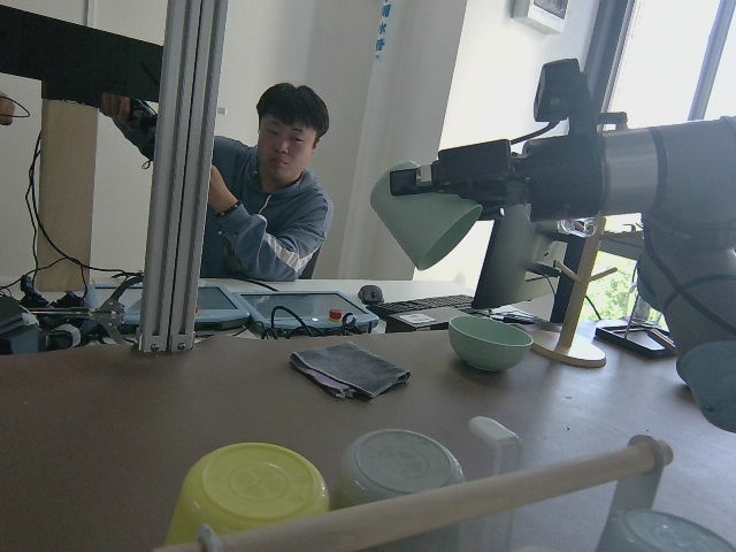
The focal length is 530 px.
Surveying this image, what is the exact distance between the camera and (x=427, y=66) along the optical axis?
2.416 meters

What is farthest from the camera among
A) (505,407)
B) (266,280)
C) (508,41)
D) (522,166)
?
(508,41)

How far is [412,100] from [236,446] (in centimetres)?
244.3

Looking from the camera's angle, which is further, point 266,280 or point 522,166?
point 266,280

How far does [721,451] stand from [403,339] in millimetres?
472

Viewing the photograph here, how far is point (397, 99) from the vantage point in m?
2.542

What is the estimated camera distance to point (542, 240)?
3.903 feet

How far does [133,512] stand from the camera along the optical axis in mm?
404

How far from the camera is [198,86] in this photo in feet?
2.029

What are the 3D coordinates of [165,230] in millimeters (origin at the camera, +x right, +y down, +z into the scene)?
(-244, -58, 643)

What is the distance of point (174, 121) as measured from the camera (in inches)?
24.16

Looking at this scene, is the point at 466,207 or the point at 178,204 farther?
the point at 178,204

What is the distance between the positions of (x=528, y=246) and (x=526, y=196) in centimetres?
72.9

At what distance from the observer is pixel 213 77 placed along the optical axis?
625mm

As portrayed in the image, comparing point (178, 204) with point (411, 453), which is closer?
point (411, 453)

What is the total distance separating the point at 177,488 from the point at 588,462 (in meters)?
0.337

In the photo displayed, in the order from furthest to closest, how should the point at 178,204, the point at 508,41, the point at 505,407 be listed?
the point at 508,41
the point at 505,407
the point at 178,204

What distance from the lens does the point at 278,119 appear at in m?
1.300

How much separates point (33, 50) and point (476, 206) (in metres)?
0.991

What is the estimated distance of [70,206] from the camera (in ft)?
3.654

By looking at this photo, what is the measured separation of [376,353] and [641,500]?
0.568 m

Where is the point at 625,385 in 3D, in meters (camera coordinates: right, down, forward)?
(0.422, 0.176, 0.881)

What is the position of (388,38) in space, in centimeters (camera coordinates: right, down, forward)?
(9.2, -113.9, 253.0)
